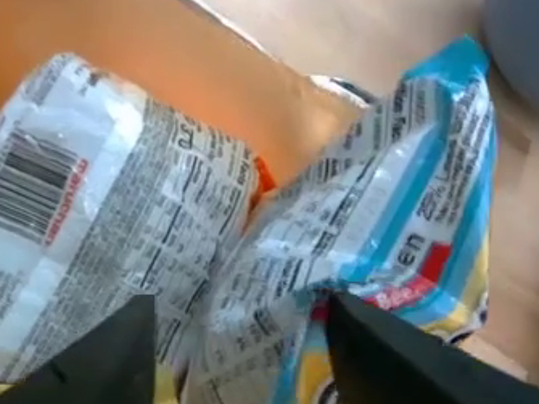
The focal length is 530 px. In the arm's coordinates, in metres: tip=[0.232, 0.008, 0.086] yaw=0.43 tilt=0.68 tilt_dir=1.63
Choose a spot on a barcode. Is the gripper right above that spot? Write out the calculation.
Barcode: at (24, 190)
Where the gripper would land: (236, 326)
Error right in the image: about -0.052 m
Error up in the image: about 0.043 m
Image right, in the arm's axes = (cos(yaw), sin(yaw)) = (cos(0.43), sin(0.43)) = (0.909, 0.417)
Image up, in the arm's axes = (-sin(yaw), cos(yaw)) = (-0.417, 0.909)
Move = error right * image right + error up * image up = -0.052 * (0.909, 0.417) + 0.043 * (-0.417, 0.909) = (-0.065, 0.017) m
Goal = tip + move = (0.232, 0.008) + (-0.065, 0.017) = (0.167, 0.025) m
Length of the move = sqrt((-0.065)^2 + 0.017^2) = 0.067 m
Lined up (within 0.02 m)? 0.067 >= 0.02, so no
